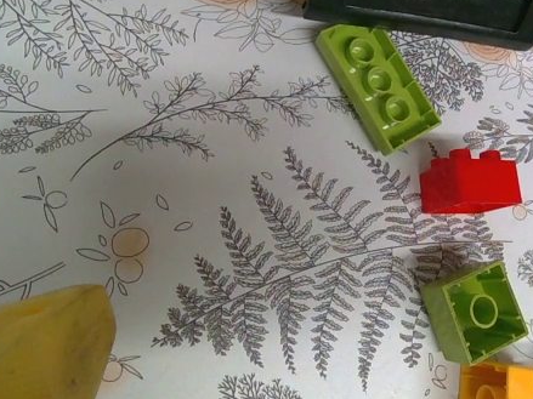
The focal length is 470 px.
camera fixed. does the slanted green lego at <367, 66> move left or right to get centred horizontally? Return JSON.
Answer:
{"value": "left"}
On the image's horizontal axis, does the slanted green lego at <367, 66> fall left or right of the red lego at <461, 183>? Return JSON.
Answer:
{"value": "left"}
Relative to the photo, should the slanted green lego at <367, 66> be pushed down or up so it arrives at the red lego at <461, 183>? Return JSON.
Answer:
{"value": "down"}
